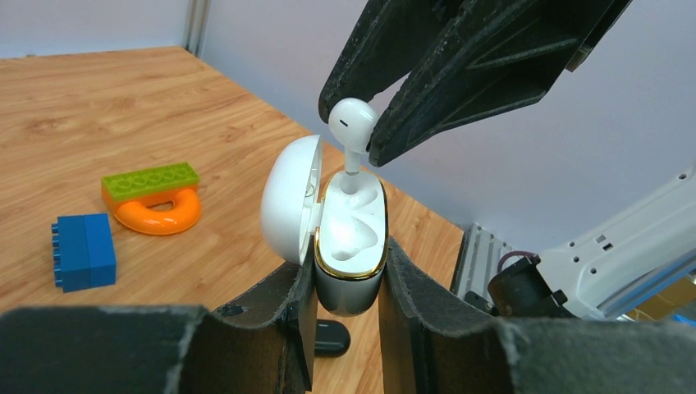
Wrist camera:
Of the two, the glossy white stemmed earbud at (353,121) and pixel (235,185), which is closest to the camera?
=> The nearer one is the glossy white stemmed earbud at (353,121).
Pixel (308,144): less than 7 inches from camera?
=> yep
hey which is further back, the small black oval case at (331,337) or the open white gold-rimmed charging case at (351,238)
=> The open white gold-rimmed charging case is farther.
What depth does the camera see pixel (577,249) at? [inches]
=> About 14 inches from the camera.
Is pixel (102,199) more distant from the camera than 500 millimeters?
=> nope
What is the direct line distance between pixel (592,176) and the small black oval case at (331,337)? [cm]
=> Roughly 69 centimeters.
